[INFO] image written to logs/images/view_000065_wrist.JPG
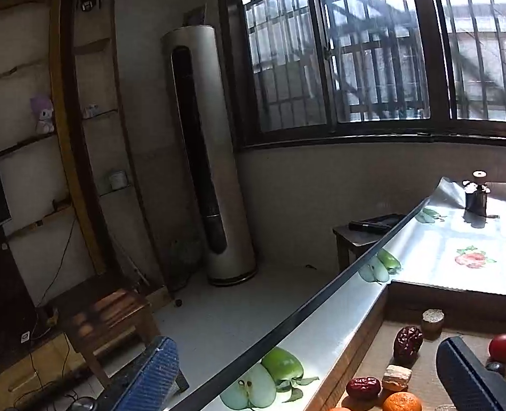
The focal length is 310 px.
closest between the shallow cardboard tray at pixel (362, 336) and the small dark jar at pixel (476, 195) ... The shallow cardboard tray.
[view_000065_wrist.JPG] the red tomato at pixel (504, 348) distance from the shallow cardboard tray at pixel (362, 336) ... 0.150 metres.
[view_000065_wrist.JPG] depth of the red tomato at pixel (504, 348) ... 0.195 metres.
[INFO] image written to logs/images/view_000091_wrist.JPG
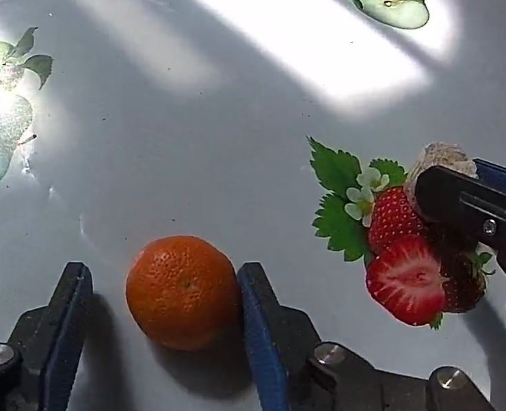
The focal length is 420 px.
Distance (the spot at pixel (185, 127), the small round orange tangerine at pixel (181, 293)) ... 0.078 metres.
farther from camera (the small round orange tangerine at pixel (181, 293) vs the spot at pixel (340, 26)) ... The spot at pixel (340, 26).
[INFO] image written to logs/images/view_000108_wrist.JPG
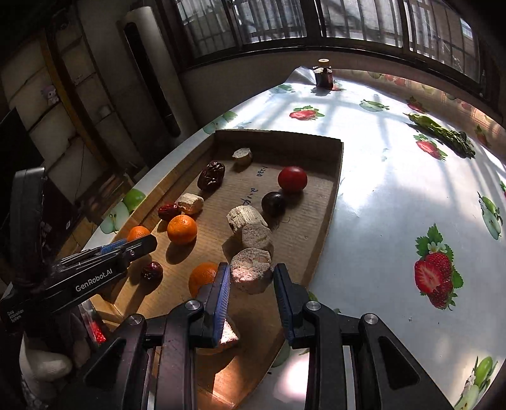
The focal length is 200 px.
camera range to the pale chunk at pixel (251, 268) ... 0.117 metres.
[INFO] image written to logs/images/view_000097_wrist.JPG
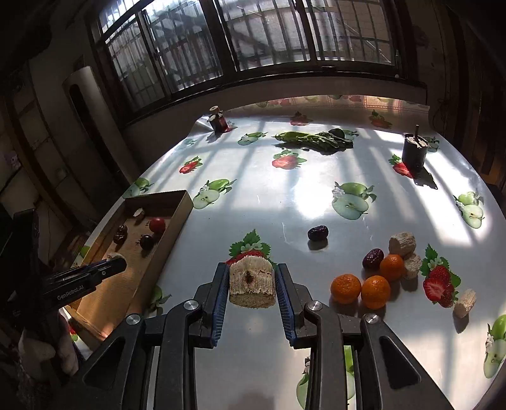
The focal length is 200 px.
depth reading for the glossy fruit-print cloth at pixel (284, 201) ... 0.307 metres.
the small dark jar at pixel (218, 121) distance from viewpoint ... 0.620 metres.
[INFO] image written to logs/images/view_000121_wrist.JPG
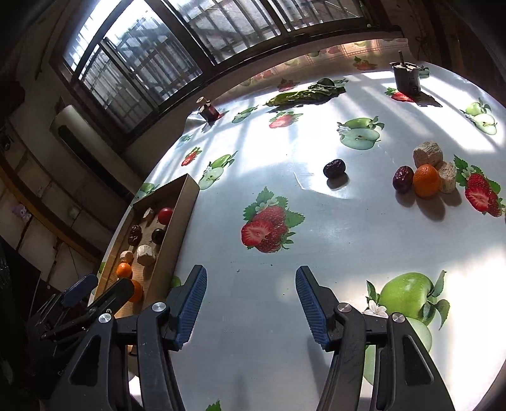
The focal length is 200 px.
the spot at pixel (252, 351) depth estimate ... 0.136 metres.
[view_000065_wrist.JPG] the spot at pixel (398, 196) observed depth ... 1.375 metres.
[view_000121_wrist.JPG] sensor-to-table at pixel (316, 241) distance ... 0.171 metres.
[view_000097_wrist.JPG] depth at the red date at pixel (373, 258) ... 0.183 metres.
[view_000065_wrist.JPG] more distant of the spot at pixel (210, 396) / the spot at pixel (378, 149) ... The spot at pixel (378, 149).
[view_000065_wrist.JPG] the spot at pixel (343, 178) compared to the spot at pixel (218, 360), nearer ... The spot at pixel (218, 360).
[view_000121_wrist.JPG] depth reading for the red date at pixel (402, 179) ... 0.137 metres.
